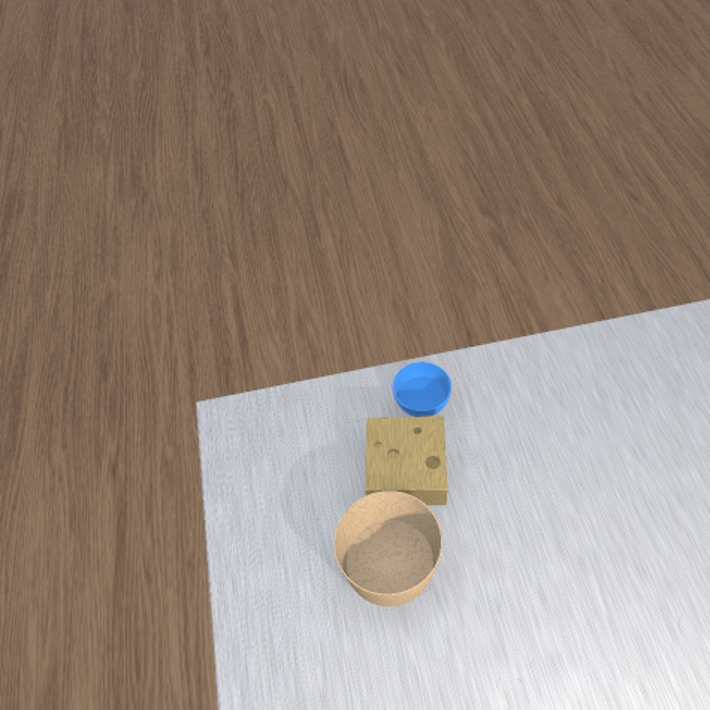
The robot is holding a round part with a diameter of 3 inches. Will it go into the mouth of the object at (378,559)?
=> Yes
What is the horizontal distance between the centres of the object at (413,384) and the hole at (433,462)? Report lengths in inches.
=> 4
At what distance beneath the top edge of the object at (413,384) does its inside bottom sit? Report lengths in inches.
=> 1
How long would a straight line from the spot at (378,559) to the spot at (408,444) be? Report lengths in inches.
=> 5
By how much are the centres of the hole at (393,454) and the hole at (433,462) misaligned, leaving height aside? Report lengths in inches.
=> 2
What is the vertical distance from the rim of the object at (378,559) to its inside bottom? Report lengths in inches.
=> 2
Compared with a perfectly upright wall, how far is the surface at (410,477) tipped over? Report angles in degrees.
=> 90
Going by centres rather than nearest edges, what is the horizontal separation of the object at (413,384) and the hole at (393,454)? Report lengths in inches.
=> 4
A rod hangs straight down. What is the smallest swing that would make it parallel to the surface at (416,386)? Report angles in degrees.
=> 89
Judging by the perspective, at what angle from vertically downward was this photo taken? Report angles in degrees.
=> 37
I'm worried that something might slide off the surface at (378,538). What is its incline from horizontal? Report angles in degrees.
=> 0
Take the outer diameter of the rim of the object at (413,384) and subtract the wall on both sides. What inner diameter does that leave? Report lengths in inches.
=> 3
